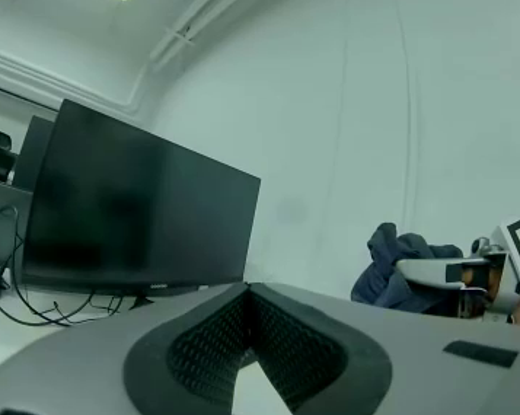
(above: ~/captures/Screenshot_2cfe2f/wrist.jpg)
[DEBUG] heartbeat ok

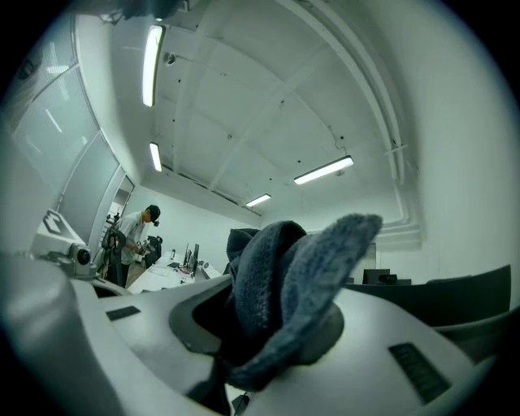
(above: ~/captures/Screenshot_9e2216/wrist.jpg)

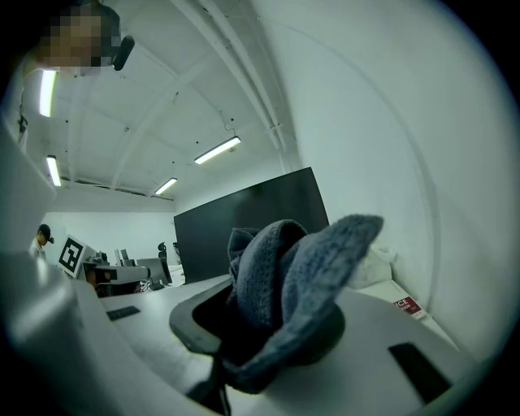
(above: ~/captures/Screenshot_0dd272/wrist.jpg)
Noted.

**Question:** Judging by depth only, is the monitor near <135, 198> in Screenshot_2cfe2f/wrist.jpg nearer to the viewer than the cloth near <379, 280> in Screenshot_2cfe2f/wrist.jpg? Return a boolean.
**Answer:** False

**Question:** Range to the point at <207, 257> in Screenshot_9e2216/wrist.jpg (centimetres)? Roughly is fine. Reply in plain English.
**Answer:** The depth is 411cm.

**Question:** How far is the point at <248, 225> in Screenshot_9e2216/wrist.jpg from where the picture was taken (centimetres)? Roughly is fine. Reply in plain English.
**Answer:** Roughly 549cm.

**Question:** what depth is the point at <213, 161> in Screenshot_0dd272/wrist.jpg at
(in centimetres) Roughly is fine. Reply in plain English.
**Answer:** Looks like 356cm.

